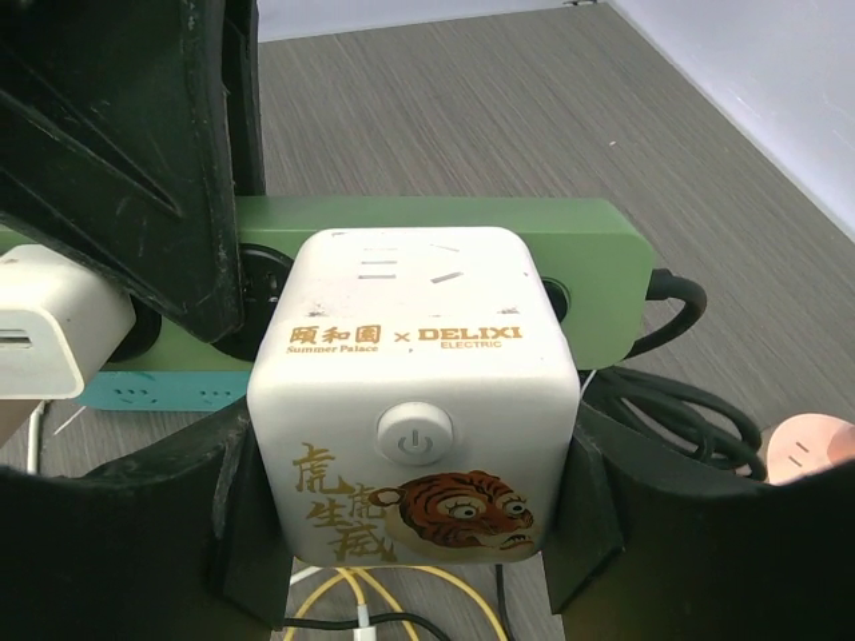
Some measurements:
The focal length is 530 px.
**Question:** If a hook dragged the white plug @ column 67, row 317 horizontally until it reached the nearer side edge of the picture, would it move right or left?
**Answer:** left

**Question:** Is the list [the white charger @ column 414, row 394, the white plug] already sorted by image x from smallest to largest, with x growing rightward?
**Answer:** no

